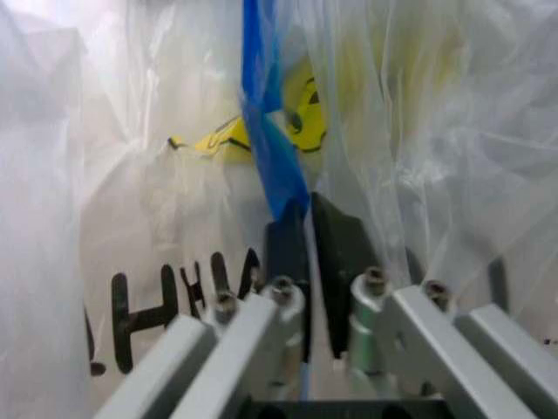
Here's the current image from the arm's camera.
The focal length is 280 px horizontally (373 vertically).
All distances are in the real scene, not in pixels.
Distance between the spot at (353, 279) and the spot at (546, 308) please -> 141 mm.
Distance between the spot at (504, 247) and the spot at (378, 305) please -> 117 mm.
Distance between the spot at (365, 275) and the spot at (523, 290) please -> 129 mm.
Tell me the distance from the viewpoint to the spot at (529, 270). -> 151 mm.
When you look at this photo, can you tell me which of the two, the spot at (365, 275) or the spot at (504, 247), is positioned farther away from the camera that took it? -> The spot at (504, 247).
